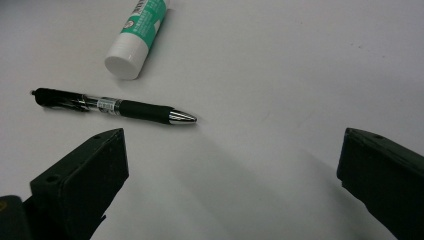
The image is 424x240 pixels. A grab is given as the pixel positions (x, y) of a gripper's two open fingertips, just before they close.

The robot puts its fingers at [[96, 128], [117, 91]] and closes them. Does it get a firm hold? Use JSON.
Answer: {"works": true}

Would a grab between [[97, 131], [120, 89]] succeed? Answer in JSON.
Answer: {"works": true}

